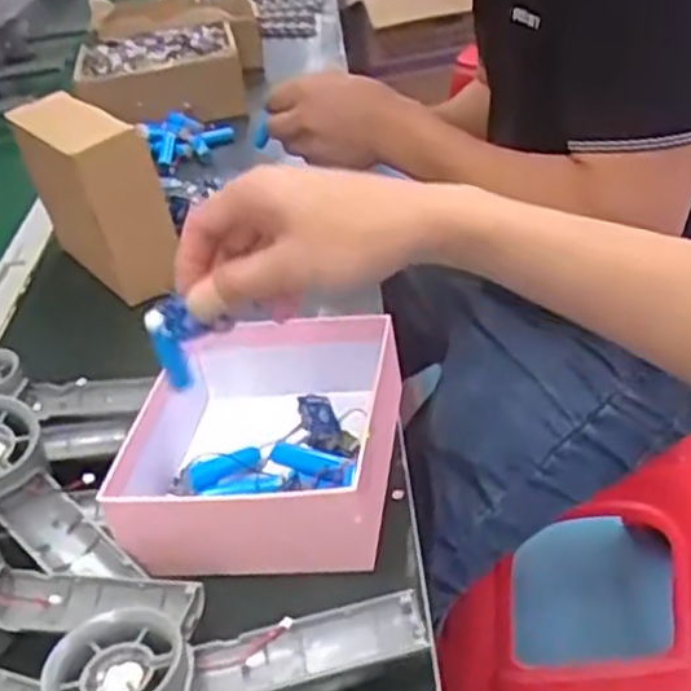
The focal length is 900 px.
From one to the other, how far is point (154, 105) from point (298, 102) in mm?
317

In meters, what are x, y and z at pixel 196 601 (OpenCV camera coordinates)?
(-0.072, 0.123, 0.440)

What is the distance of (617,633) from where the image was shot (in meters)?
1.34

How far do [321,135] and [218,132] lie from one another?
252 millimetres

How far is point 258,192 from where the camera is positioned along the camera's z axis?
0.42m

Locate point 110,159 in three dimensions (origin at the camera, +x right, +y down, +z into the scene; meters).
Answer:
(-0.170, -0.135, 0.684)

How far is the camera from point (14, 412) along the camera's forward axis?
0.51 metres

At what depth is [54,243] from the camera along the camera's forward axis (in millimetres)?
845

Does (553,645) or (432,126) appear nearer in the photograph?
(432,126)

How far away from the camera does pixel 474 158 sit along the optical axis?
77.5 cm

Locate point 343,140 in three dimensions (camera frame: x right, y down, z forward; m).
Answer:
(-0.001, -0.179, 0.800)

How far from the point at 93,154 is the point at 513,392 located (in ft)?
1.39

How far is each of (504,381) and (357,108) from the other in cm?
28.5

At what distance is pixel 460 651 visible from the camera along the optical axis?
1067mm

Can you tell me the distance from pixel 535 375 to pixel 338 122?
29.4 cm

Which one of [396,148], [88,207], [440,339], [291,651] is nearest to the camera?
[291,651]

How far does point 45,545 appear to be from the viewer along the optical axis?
48.9 cm

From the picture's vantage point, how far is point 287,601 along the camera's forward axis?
0.48m

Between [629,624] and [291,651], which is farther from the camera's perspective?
[629,624]

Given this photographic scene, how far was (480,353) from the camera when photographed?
2.870 ft

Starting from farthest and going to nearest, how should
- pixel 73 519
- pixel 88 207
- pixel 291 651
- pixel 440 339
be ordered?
pixel 440 339 > pixel 88 207 > pixel 73 519 > pixel 291 651

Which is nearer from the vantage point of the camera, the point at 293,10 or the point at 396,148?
the point at 396,148

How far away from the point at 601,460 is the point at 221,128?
54.4 cm
